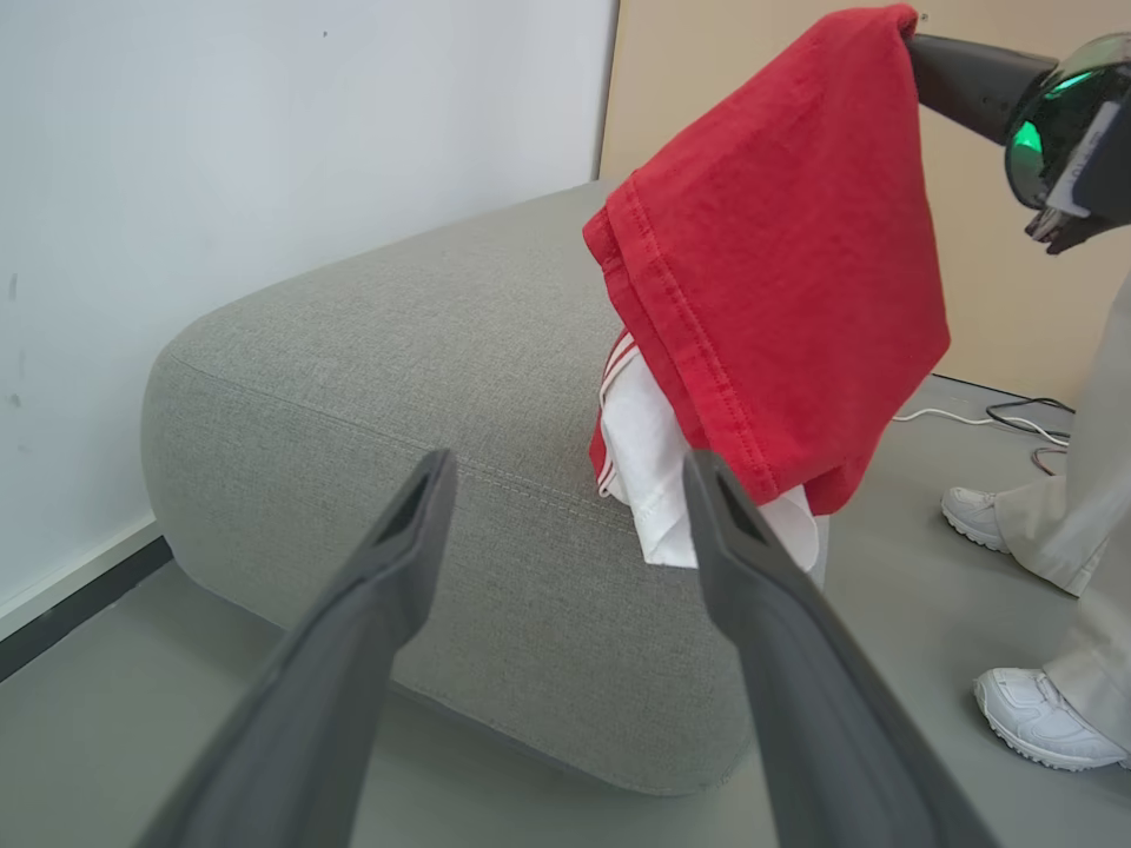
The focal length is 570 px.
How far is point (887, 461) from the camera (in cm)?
108.9
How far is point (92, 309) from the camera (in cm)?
50.3
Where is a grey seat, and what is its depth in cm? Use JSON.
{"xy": [429, 345], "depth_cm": 44.5}
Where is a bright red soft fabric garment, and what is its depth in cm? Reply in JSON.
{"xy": [759, 237], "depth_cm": 23.2}
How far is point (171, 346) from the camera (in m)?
0.454
